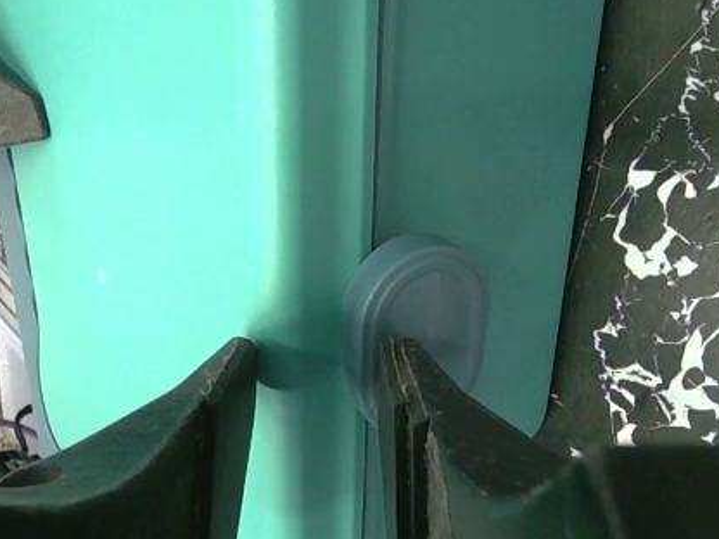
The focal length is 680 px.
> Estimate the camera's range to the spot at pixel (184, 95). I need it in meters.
Depth: 0.142 meters.
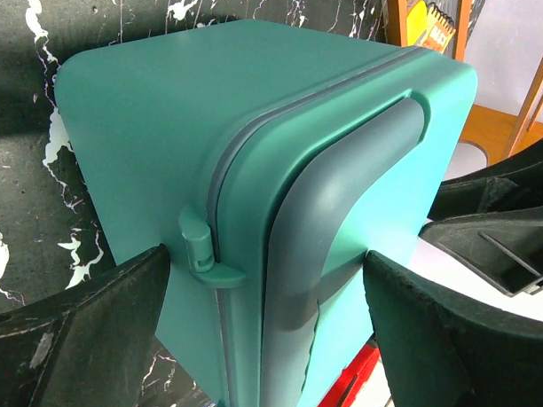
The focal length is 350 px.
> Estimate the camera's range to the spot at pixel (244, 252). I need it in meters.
Depth: 0.103 meters.
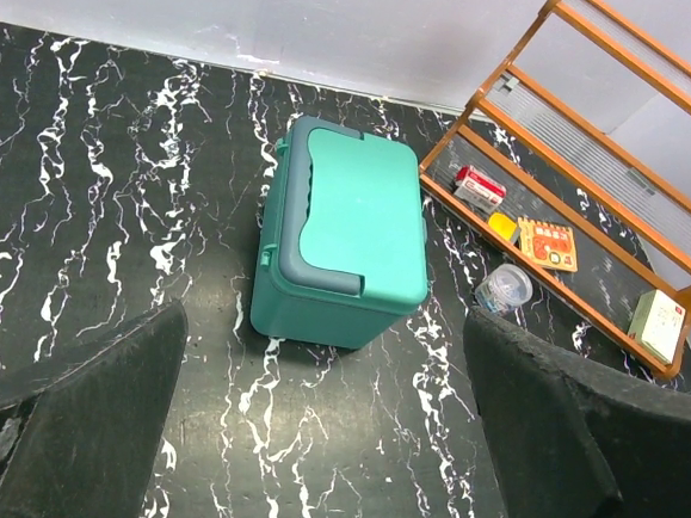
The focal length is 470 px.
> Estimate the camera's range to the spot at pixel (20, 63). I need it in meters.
Depth: 0.594 meters.
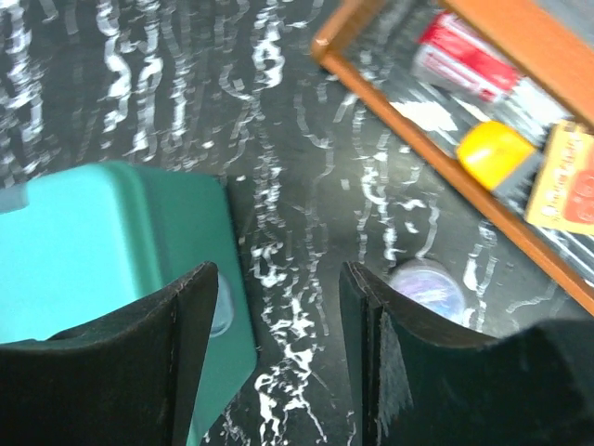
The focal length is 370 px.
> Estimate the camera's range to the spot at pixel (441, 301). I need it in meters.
Depth: 0.269 meters.
